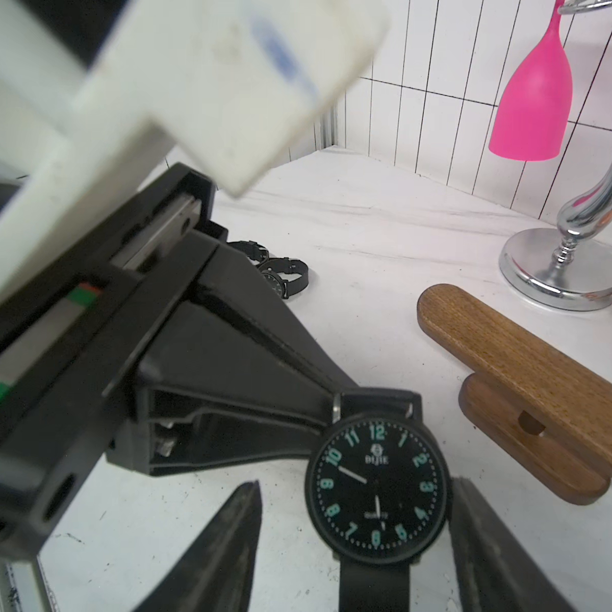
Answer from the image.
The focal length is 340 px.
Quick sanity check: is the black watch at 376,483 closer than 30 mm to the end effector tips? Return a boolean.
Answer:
true
